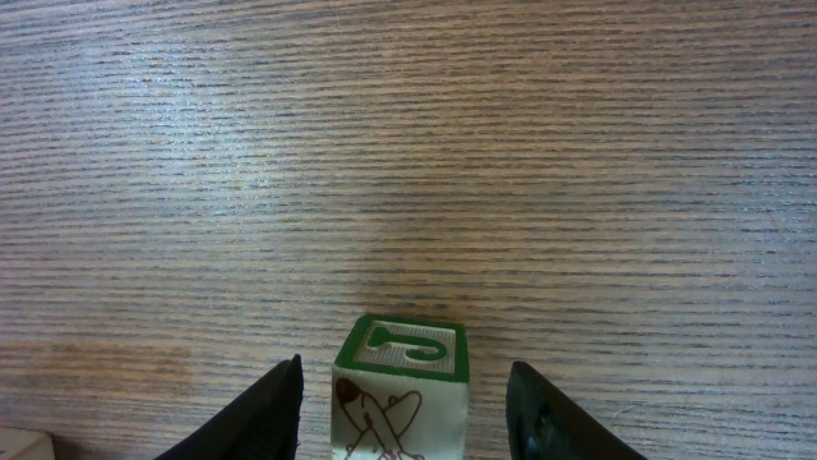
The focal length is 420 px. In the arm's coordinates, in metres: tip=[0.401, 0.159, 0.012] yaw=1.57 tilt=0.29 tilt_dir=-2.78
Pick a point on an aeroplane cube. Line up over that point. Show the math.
Aeroplane cube: pixel (401, 377)
Spot straight below the gripper: (403, 381)
Error right in the picture: about 0.001 m
Error up in the picture: about 0.006 m
Picture right, in the arm's axes = (cos(yaw), sin(yaw)) = (cos(1.57), sin(1.57)) = (0.001, 1.000)
Picture up, in the arm's axes = (-sin(yaw), cos(yaw)) = (-1.000, 0.001)
Move = error right * picture right + error up * picture up = 0.001 * (0.001, 1.000) + 0.006 * (-1.000, 0.001) = (-0.006, 0.001) m
Goal = tip + move = (0.401, 0.159) + (-0.006, 0.001) = (0.395, 0.160) m
Length of the move = sqrt((-0.006)^2 + 0.001^2) = 0.006 m
Lined up already (within 0.02 m)? 0.006 < 0.02, so yes
